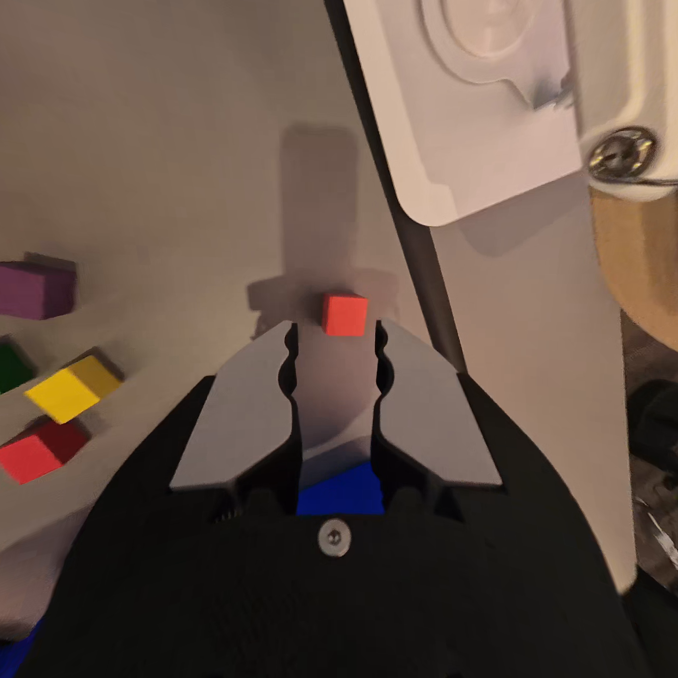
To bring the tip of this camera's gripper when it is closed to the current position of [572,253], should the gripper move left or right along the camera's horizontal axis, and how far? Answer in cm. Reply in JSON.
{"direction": "right", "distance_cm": 19.4}

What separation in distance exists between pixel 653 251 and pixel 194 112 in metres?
0.215

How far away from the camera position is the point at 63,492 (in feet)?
0.649

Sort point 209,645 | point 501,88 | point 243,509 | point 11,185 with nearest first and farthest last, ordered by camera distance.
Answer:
1. point 209,645
2. point 243,509
3. point 11,185
4. point 501,88

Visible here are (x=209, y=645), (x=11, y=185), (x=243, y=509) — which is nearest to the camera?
(x=209, y=645)

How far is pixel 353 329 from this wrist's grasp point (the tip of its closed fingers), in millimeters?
42

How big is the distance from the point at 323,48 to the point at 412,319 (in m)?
0.176

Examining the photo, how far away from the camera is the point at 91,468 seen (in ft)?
0.648

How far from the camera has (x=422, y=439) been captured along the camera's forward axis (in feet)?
0.239

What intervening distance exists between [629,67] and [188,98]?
0.190m

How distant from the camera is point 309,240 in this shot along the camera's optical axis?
0.190m

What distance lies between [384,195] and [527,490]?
185 mm

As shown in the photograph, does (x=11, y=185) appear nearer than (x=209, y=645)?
No

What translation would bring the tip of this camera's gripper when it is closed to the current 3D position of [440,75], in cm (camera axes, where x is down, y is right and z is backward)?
(-15.8, 6.5, -3.2)

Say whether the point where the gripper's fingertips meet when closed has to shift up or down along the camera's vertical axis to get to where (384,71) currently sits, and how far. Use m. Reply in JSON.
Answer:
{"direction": "up", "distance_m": 0.153}

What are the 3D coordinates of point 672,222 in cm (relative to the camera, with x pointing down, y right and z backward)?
(-3.2, 9.2, -7.8)

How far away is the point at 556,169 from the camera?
0.209 meters

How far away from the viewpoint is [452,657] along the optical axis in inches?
1.50

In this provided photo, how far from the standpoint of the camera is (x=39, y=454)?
0.164 metres

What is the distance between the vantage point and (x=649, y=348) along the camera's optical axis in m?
1.289

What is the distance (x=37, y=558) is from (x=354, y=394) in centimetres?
25.9

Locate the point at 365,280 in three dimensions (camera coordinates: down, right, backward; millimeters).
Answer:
(-42, 19, -205)

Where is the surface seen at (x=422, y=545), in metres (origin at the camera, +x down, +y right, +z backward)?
(0.036, 0.014, -0.049)

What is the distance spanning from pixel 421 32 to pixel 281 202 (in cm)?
12.8

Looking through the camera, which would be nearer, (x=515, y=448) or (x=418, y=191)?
(x=515, y=448)

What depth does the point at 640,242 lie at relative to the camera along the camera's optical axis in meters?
0.085

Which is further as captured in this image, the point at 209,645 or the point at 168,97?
the point at 168,97
